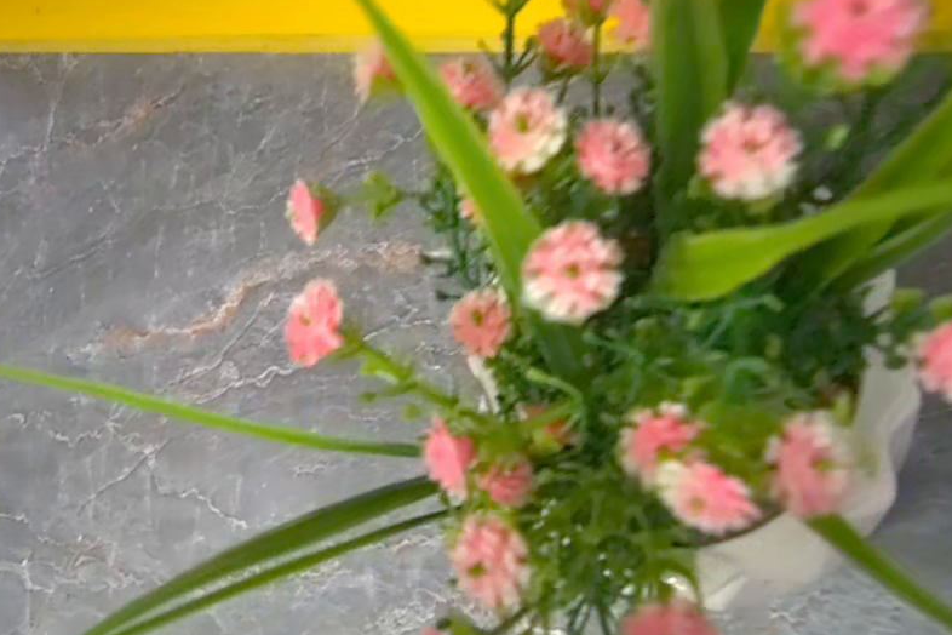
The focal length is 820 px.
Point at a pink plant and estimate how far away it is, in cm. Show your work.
Position in the image: (573, 259)
Endpoints: (522, 271), (618, 271)
Span in the image = 618 - 522 = 96 px
Real span ≈ 1.1 cm
Depth = focal length · real span / span in the image = 820 · 1.1 / 96 = 9.4 cm
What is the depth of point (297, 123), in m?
0.329
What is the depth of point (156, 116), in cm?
37.0
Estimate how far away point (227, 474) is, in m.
0.309
